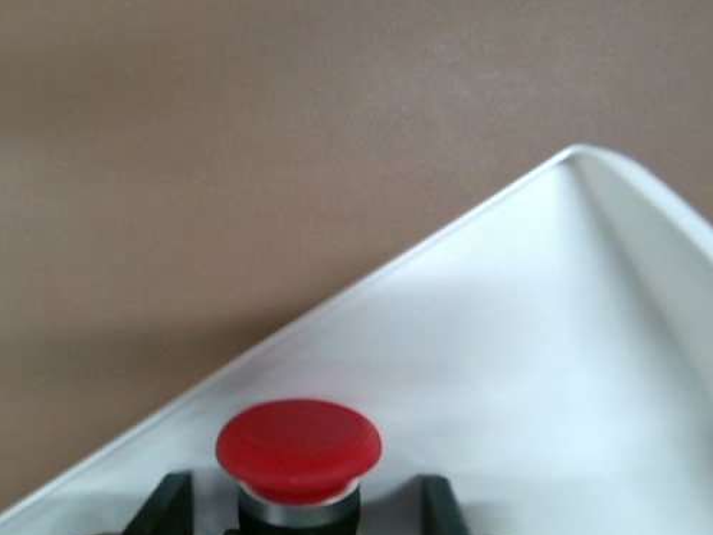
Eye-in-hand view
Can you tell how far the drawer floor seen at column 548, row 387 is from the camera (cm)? approx. 18.2 cm
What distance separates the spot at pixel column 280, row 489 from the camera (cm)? approx. 13.2 cm
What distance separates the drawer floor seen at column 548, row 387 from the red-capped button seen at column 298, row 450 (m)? approx. 0.089 m
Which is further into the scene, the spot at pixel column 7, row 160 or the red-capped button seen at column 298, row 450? the spot at pixel column 7, row 160
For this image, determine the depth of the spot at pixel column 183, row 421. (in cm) approx. 17.5 cm
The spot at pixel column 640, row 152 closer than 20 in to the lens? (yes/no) yes
